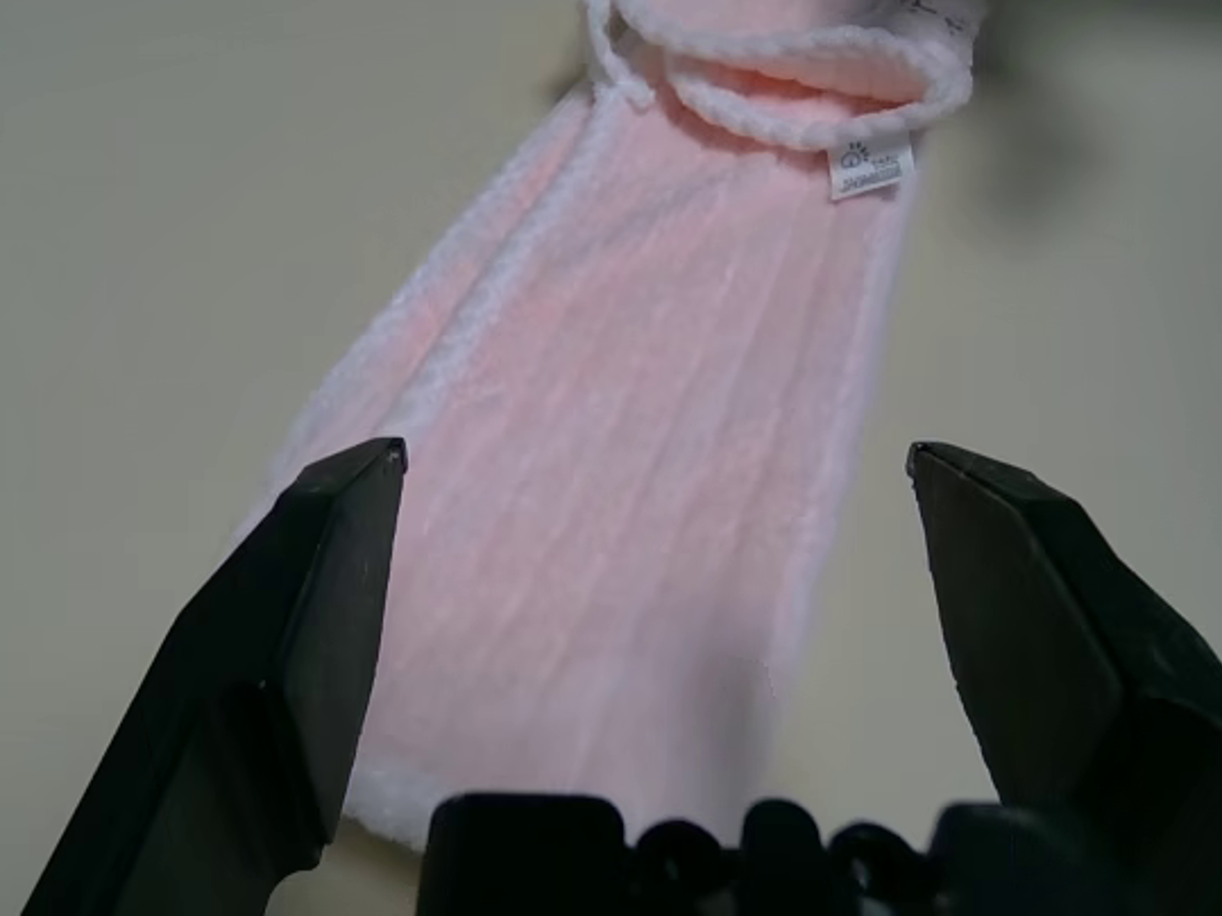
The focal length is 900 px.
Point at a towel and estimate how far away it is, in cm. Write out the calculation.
Pixel: (642, 395)
Edge pixels: (384, 308), (852, 453)
Span in the image = √((852 - 384)² + (453 - 308)²) = 490 px
Physical span ≈ 13.1 cm
Distance from the camera = focal length · physical span / span in the image = 900 · 13.1 / 490 = 24.1 cm
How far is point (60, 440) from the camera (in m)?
0.221
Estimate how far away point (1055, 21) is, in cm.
37.9
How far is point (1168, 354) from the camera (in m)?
0.253
